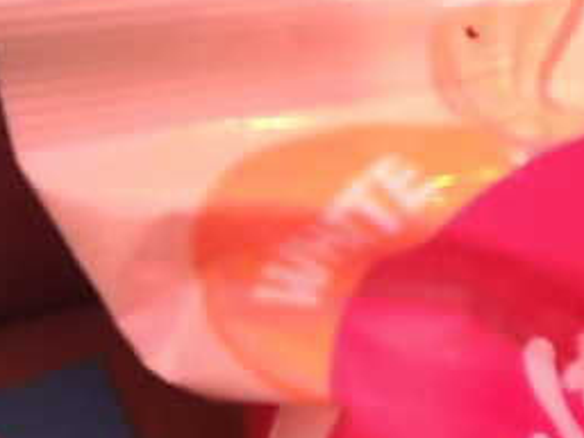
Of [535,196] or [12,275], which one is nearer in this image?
[535,196]

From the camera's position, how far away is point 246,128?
4.15 inches

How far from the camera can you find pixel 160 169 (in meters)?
0.102

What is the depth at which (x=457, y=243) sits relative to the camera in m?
0.104

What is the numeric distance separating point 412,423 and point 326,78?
0.037 meters

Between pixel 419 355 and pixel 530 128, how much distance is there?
0.091 feet

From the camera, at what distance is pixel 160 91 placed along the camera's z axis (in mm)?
105

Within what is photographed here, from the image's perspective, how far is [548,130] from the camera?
109mm

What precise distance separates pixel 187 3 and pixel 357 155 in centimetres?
2.2

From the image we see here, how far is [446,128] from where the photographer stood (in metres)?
0.108

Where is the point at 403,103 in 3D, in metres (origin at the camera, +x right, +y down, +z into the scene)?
(0.012, -0.012, 0.109)

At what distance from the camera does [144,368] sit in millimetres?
150

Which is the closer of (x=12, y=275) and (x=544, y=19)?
(x=544, y=19)

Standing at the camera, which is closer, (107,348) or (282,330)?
(282,330)

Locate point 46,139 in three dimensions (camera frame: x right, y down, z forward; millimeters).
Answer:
(-23, -8, 104)

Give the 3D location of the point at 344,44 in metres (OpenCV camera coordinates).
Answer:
(0.005, -0.018, 0.107)

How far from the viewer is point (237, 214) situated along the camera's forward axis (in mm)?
100

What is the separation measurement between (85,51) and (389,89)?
0.099 feet

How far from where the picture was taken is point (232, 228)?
10.1cm

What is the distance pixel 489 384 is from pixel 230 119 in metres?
0.038

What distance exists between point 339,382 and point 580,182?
34 mm
